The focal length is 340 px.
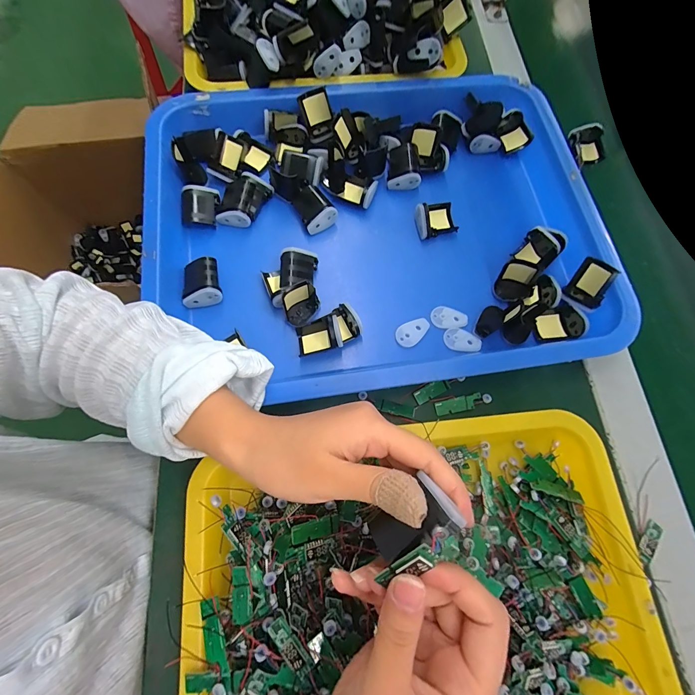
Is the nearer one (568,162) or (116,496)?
(116,496)

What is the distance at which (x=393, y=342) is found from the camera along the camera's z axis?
0.318 metres

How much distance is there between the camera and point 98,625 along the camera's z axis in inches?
8.40

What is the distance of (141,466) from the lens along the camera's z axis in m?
0.301

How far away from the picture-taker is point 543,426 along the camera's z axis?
27.8 centimetres

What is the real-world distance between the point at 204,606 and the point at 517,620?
0.218 m

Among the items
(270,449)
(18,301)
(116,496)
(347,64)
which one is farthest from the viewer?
(347,64)

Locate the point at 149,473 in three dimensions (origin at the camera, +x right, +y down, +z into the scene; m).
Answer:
(-0.183, 0.117, 0.311)

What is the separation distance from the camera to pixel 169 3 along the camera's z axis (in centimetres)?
72.8

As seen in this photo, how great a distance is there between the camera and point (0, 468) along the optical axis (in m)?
0.201

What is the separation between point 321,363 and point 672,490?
0.321 m

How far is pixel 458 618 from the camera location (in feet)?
0.524

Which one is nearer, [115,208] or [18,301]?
[18,301]

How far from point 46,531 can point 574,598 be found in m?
0.364

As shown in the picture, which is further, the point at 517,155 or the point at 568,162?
the point at 517,155

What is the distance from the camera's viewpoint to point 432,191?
374mm

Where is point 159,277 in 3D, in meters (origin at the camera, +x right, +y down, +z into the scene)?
(-0.168, -0.063, 0.301)

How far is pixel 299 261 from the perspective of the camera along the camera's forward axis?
32.3cm

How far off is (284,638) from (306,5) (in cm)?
55.4

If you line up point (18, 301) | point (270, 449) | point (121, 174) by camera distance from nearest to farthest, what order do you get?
point (270, 449) < point (18, 301) < point (121, 174)

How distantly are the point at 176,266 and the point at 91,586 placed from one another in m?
0.253

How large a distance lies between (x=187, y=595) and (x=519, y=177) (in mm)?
508

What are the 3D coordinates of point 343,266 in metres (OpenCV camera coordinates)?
(-0.004, -0.083, 0.346)
